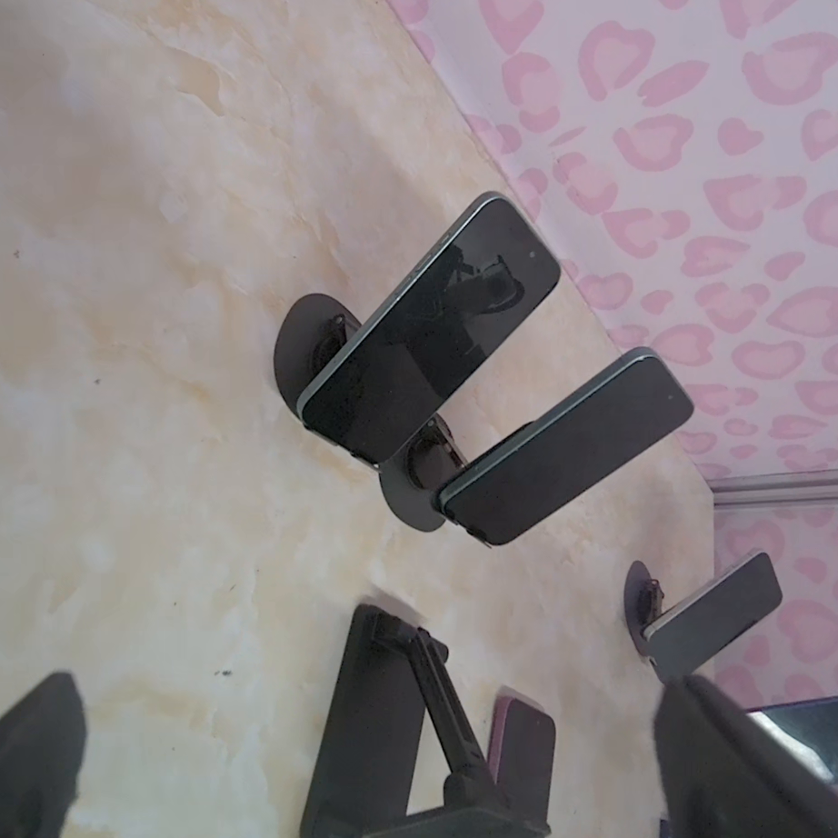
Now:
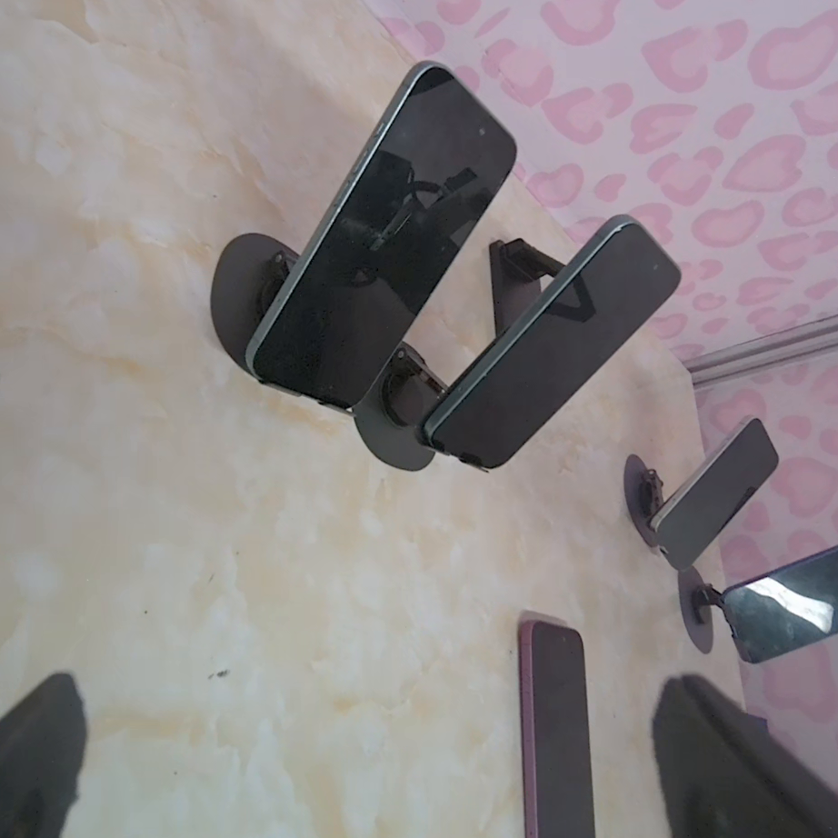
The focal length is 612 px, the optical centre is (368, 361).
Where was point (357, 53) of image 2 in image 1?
[440, 145]
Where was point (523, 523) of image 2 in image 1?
[517, 603]
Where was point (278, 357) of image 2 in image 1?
[324, 409]
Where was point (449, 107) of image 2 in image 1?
[506, 233]
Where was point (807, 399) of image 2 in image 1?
[827, 544]
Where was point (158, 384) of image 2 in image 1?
[220, 410]
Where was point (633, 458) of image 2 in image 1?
[638, 564]
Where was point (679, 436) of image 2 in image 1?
[690, 552]
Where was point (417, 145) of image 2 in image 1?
[474, 257]
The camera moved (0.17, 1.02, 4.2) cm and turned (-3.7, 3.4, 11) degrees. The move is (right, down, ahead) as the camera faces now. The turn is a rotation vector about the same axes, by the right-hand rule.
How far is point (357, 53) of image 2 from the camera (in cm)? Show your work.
In image 1: (440, 145)
Lens distortion: small, but non-square pixels can throw off triangulation
Estimated depth ≈ 47.2 cm
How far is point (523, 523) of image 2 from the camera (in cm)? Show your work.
In image 1: (517, 603)
Lens distortion: small, but non-square pixels can throw off triangulation
Estimated depth ≈ 45.5 cm
